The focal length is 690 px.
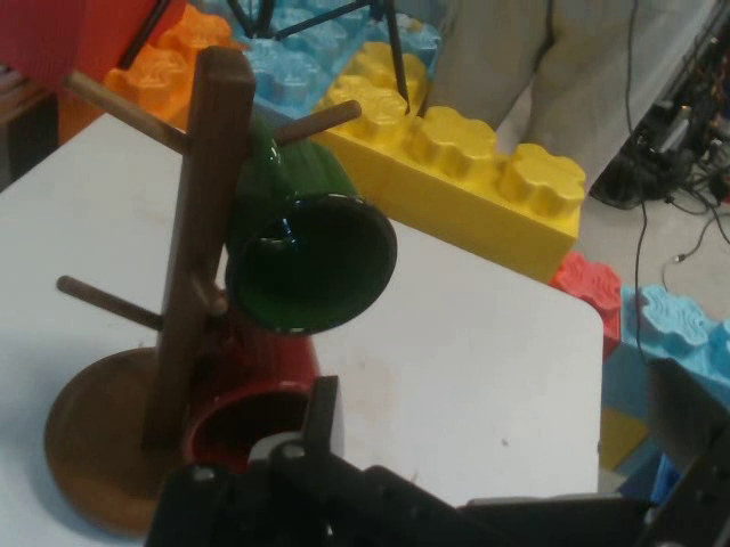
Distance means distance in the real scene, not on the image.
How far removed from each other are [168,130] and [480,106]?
0.951m

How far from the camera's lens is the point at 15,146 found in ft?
3.309

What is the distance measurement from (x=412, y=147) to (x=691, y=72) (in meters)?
1.270

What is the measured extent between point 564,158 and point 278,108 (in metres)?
0.445

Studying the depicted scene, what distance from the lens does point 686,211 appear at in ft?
7.026

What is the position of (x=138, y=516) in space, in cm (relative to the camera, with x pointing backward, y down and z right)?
(-44.2, 15.5, -14.4)

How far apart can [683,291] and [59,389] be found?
66.99 inches

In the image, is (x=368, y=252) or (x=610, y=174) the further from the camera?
(x=610, y=174)

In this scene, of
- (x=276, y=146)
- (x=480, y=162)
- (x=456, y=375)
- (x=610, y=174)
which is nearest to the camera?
(x=276, y=146)

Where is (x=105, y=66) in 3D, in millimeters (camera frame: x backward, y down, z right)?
(-885, -263, -331)

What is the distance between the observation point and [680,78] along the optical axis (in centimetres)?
195.3

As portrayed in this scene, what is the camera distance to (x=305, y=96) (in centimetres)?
105.9

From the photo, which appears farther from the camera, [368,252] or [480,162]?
[480,162]

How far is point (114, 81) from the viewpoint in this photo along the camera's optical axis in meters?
0.925

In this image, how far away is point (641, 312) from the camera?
3.661 feet

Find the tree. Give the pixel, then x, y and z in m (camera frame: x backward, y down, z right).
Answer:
(200, 262), at (-0.363, -0.005, -0.087)

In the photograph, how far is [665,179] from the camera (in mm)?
1971

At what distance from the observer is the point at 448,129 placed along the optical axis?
105.0 cm
